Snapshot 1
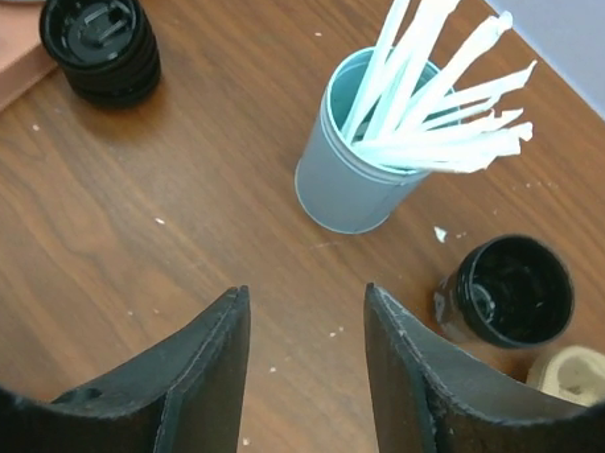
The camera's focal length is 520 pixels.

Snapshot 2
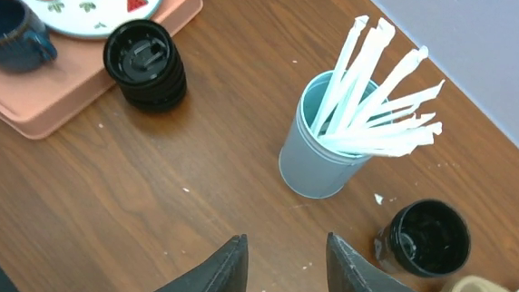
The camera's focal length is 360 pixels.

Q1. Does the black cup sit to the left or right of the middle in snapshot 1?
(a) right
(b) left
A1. (a) right

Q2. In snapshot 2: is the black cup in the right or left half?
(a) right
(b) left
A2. (a) right

